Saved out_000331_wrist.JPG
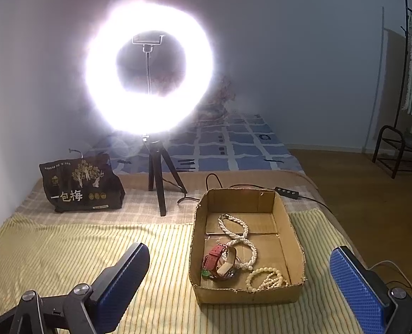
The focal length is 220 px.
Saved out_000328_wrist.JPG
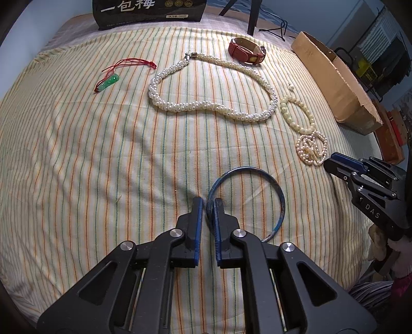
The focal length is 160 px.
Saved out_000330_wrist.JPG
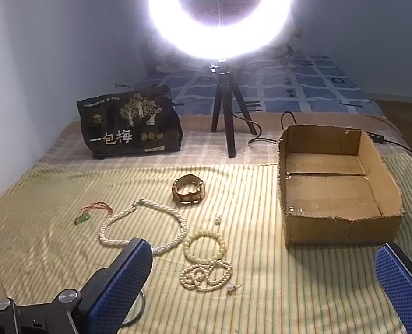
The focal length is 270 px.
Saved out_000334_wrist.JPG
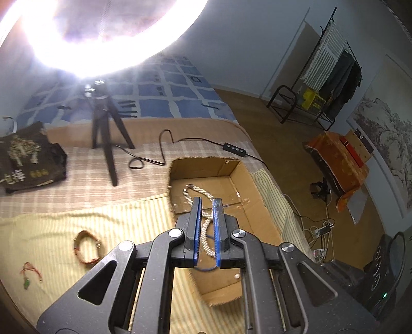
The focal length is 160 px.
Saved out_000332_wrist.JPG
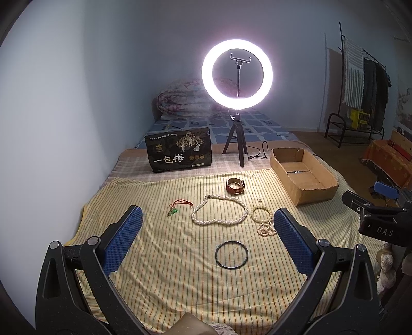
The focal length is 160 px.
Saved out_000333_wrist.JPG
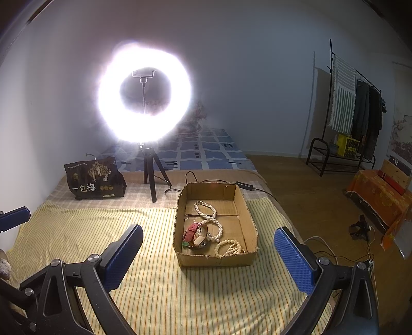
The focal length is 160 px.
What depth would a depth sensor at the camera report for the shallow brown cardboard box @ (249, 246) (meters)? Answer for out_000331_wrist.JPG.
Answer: around 0.406 meters
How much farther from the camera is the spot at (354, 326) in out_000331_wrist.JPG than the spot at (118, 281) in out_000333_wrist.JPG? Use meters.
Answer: 0.144 meters
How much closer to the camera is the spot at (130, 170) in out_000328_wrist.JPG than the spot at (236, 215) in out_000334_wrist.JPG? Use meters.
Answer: 0.210 meters
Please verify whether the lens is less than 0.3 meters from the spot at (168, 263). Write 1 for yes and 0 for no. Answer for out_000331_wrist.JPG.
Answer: 0
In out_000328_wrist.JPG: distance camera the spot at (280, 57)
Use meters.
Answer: around 0.240 meters
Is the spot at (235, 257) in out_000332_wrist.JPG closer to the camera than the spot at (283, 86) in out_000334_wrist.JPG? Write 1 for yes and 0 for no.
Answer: 1
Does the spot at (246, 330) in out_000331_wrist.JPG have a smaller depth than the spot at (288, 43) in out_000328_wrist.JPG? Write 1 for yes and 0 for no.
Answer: 1
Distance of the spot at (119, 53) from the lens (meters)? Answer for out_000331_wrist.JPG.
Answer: around 0.410 meters
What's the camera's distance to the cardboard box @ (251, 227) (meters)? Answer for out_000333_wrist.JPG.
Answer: around 0.353 meters
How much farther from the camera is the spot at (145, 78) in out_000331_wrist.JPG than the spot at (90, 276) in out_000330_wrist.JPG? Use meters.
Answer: 0.093 meters
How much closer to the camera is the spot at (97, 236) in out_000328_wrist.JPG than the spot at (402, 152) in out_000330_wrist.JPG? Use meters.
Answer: 0.396 meters
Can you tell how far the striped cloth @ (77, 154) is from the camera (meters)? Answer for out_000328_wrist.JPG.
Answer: around 0.108 meters
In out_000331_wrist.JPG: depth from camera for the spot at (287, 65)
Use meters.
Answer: around 1.550 meters
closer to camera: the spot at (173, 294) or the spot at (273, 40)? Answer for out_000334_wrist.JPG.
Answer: the spot at (173, 294)
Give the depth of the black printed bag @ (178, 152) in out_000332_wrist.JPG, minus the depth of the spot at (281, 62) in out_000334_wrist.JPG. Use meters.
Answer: -0.982 meters
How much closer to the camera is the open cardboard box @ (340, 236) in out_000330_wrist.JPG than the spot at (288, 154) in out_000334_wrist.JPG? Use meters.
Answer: 0.952 meters
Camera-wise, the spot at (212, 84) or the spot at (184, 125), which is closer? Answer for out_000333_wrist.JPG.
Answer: the spot at (184, 125)
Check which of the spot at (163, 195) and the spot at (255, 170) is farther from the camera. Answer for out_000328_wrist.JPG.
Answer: the spot at (255, 170)
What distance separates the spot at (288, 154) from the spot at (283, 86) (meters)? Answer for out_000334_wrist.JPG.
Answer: around 0.855 meters
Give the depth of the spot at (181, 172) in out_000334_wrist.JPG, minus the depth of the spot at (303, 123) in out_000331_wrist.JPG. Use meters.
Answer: -1.423 meters
